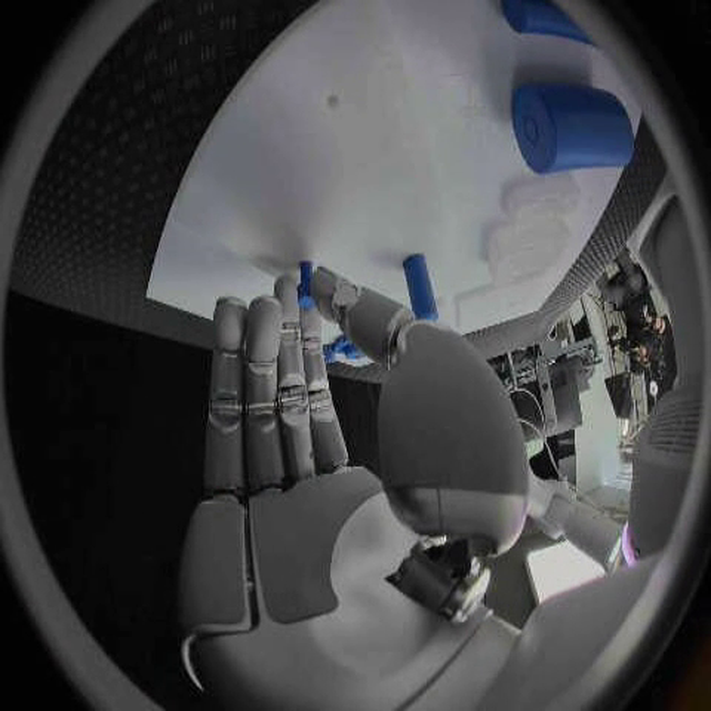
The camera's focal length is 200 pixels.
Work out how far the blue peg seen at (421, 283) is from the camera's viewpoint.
approximately 12.3 centimeters
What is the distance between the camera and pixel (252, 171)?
approximately 6.8 centimeters
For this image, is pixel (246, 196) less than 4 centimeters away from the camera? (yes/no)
no
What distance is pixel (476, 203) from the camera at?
approximately 9.6 centimeters
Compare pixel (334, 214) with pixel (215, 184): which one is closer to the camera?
pixel (215, 184)
